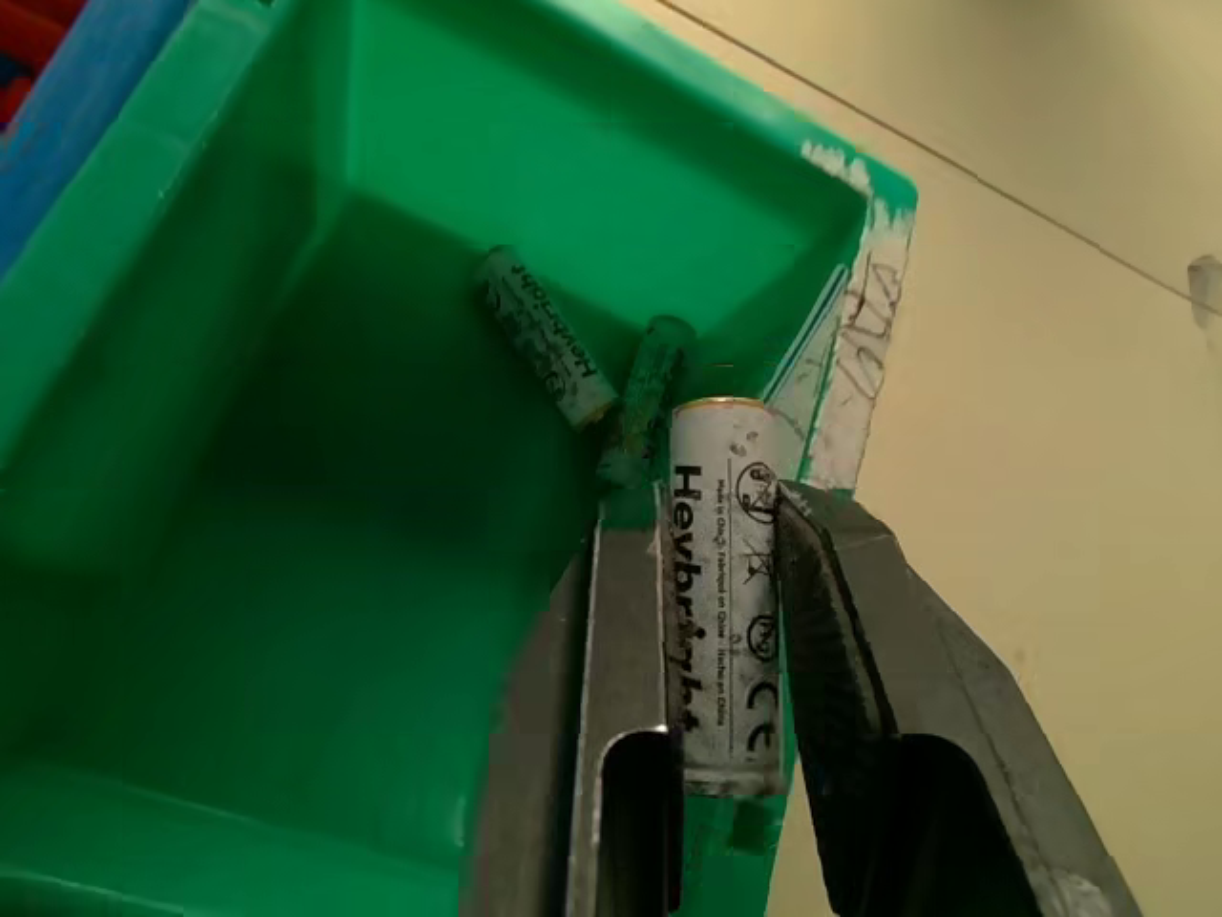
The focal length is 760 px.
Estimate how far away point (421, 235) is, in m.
0.188
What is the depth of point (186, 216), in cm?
10.4
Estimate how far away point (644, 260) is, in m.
0.181
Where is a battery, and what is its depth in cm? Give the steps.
Position in the image: (722, 595)
Opposite edges: (719, 398), (728, 795)
Span in pixels = √((728 − 719)² + (795 − 398)²) = 397 px
True span ≈ 4.9 cm
Depth = focal length × true span ÷ span in pixels = 760 × 4.9 ÷ 397 = 9.4 cm
